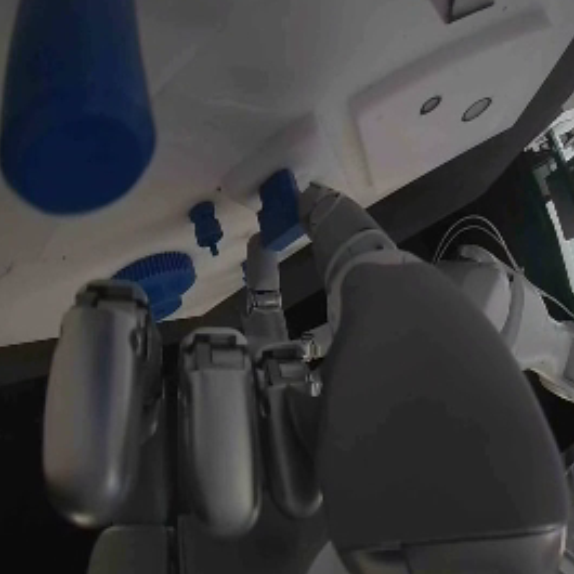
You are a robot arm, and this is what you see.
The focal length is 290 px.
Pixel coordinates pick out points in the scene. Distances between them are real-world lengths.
Please compute the straight-line distance between the point at (432, 193) and the point at (204, 306).
Answer: 30.2 cm
Which one is farther, camera-wise: the point at (382, 7) or the point at (518, 189)?
Answer: The point at (518, 189)
the depth at the point at (453, 133)?
Answer: 17.3 cm
Of the point at (222, 141) and the point at (204, 306), which has the smaller depth?
Answer: The point at (222, 141)
